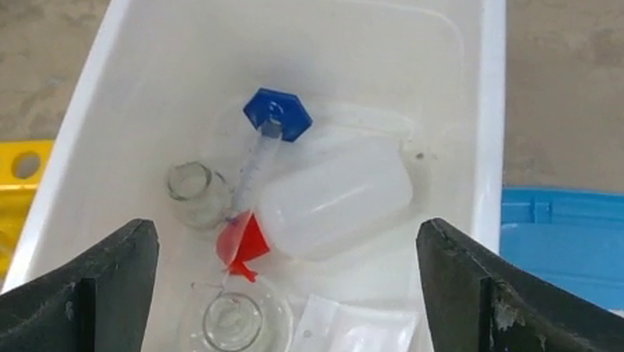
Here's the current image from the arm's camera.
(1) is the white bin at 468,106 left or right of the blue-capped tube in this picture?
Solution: Right
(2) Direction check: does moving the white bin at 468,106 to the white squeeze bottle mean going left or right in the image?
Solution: Left
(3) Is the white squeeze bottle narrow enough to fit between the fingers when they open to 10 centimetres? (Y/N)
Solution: Y
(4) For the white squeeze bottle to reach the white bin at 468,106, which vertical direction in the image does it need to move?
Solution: Up
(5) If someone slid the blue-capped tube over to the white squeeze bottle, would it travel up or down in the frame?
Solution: Down
